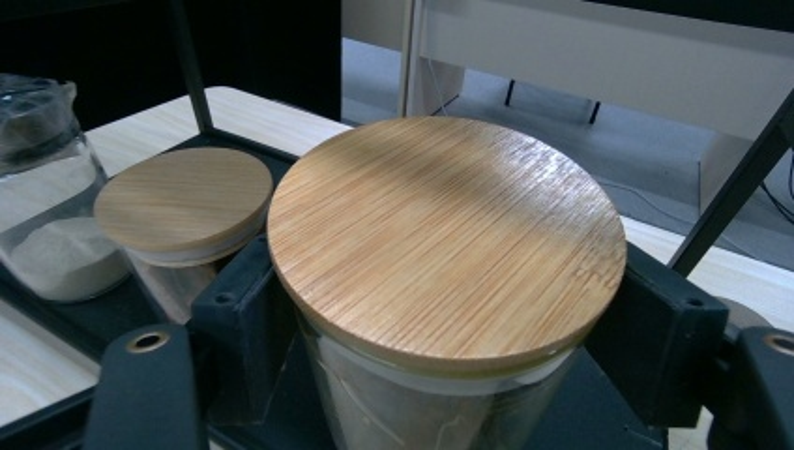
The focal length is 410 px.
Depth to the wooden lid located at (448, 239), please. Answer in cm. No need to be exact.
~7 cm
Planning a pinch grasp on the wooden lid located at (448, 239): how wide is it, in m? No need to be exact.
~0.06 m
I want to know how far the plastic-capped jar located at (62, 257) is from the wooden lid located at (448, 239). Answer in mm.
~227 mm
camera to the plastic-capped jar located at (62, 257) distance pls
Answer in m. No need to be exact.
~0.21 m
